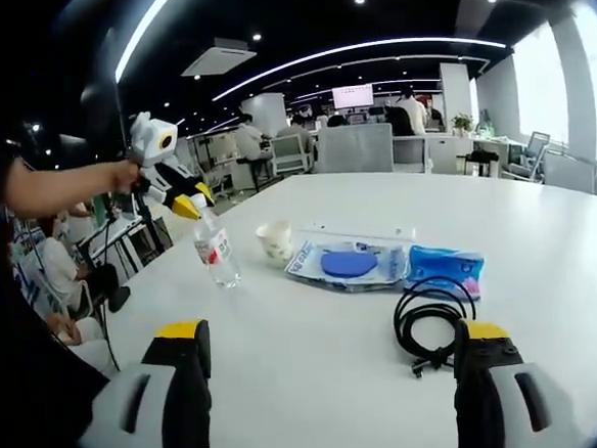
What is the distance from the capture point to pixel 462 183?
0.700 meters

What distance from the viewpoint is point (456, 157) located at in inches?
94.25

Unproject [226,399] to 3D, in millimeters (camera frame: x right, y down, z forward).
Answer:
(-109, 234, 210)

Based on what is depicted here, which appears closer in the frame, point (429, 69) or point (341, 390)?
point (341, 390)

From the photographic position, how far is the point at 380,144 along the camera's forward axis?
1.092 m

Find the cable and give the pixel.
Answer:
(429, 321)

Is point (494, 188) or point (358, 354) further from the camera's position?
point (494, 188)

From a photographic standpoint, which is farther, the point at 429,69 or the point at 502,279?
the point at 429,69

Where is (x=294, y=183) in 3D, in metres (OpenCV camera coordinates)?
(-0.020, -0.211, 1.126)

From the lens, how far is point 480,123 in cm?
336.4

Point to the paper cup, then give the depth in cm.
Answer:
(274, 239), 44.0 cm

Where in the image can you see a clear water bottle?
(217, 255)

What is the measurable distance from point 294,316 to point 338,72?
20.787 feet

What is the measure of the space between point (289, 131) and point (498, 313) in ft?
10.117

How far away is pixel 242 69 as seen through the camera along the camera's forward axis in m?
3.770

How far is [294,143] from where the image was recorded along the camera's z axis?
9.339 feet

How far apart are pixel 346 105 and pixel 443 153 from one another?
1625 millimetres

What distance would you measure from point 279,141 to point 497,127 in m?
4.408

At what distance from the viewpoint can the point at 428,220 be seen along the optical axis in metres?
0.510

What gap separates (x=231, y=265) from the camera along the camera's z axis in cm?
36.5
